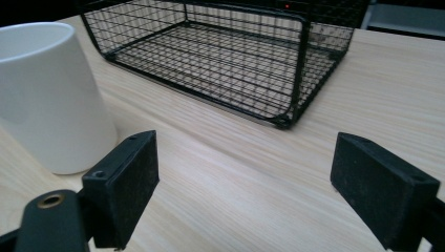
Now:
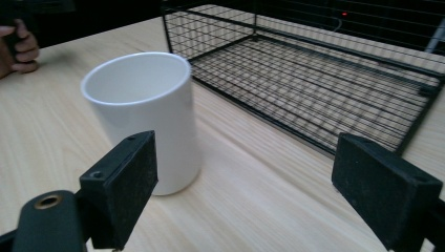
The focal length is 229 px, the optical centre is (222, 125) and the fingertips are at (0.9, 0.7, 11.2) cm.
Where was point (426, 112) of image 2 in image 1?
[332, 72]
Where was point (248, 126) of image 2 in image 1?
[171, 101]
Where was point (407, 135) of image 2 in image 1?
[313, 91]
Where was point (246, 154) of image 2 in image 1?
[166, 126]
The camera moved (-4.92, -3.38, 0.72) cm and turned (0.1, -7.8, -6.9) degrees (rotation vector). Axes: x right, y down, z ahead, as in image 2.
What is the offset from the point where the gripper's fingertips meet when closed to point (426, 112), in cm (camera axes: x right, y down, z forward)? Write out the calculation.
Same point in image 1: (332, 72)
Lens distortion: small
Corrected for the turn = (332, 72) rotated by (-0.1, 7.8, 6.9) degrees = (379, 85)
Shift in x = 379 - 426 = -47 px
Pixels from centre = 379 - 222 = 157 px
Depth = (focal length * move right - pixels from centre * move ahead) / shift = (229 * (-4.92) - 157 * 0.72) / (-47) = (-1126.68 - 113.04) / (-47) = -1239.72 / (-47) = 26.4 cm
Right of the camera: about 23.8 cm
Down from the camera: about -1.5 cm
Offset = (right, down, depth) - fingertips = (23.8, -1.5, 26.4) - (0.9, 0.7, 11.2) = (22.9, -2.2, 15.2) cm
Between the fingers? no
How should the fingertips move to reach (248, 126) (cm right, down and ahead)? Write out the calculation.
Same point in image 1: (171, 101)
Lens distortion: small
Corrected for the turn = (171, 101) rotated by (-0.1, 7.8, 6.9) degrees = (206, 98)
Shift in x = 206 - 248 = -42 px
Pixels from centre = 206 - 222 = -16 px
Depth = (focal length * move right - pixels from centre * move ahead) / shift = (229 * (-4.92) - (-16) * 0.72) / (-42) = (-1126.68 - (-11.52)) / (-42) = -1115.16 / (-42) = 26.6 cm
Right of the camera = (x - centre x) * depth / focal length = (248 - 222) * 26.6 / 229 = 3.0 cm
Down from the camera = (y - centre y) * depth / focal length = (126 - 125) * 26.6 / 229 = 0.1 cm
Offset = (right, down, depth) - fingertips = (3.0, 0.1, 26.6) - (0.9, 0.7, 11.2) = (2.1, -0.6, 15.4) cm
Between the fingers? no
